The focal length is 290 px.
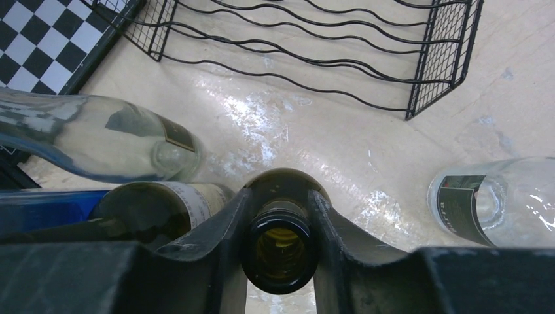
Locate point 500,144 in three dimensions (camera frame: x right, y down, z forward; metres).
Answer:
(0.290, -0.022, 0.374)

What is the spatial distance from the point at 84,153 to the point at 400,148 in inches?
13.89

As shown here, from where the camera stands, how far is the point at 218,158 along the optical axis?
399 millimetres

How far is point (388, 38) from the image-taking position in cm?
39.5

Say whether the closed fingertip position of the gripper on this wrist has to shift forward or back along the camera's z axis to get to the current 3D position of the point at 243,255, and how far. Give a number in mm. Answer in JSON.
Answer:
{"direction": "back", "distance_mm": 41}

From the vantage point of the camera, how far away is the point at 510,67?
382 millimetres

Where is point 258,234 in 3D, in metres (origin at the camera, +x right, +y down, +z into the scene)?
(-0.009, 0.027, 0.106)

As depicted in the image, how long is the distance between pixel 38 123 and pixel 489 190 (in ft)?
1.162

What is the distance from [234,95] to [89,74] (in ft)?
0.715

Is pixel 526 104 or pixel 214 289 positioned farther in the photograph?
pixel 526 104

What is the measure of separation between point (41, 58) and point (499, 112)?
646 mm

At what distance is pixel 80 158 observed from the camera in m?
0.217

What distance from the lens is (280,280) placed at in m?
0.106

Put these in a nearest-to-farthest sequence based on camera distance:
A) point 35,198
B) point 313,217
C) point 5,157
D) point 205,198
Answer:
point 313,217 < point 35,198 < point 205,198 < point 5,157

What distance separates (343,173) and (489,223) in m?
0.173

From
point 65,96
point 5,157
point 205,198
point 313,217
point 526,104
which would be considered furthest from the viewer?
point 5,157

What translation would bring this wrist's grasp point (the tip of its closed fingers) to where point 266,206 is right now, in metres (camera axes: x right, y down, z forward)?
(-0.005, -0.006, -0.024)

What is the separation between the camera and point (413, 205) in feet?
1.231

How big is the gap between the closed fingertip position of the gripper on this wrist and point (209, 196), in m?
0.149

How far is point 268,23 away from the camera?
0.409 m

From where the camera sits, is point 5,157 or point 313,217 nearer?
point 313,217

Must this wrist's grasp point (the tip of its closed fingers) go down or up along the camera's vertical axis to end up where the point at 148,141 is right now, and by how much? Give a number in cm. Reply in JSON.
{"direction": "up", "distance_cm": 4.4}

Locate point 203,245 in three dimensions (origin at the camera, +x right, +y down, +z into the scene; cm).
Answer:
(-2.1, 2.3, 7.7)

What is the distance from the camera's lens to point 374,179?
38.2cm

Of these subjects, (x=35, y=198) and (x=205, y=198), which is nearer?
(x=35, y=198)

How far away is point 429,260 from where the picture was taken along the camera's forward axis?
0.121ft

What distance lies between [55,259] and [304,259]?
0.088 m
